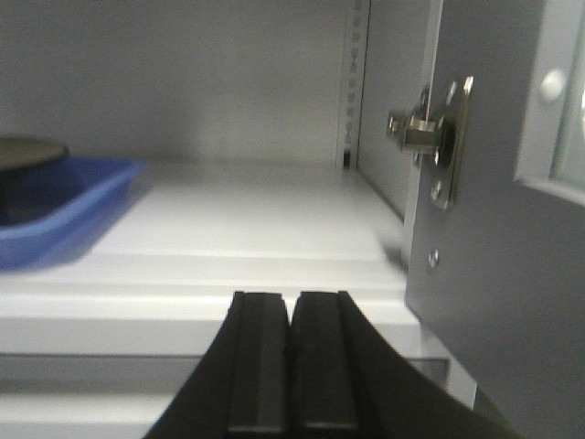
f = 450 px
- Verify: the surface at (501, 397) has smaller depth from the camera than the surface at (217, 381). True or false?
- False.
- Distance of the surface at (519, 118) from the lens? No need to be exact. Reply in plain English.
- The depth at the surface at (519, 118) is 18 cm.
- Which is nearest the camera out of the surface at (516, 140) and the surface at (274, 337)? Reply in plain English.
- Of the surface at (516, 140) and the surface at (274, 337), nearest the camera position is the surface at (274, 337).
- Compute the norm of the vector from the surface at (516, 140) to the surface at (501, 397). No need to be exact. Reply in plain English.
- The direct distance between the surface at (516, 140) and the surface at (501, 397) works out to 11 cm.
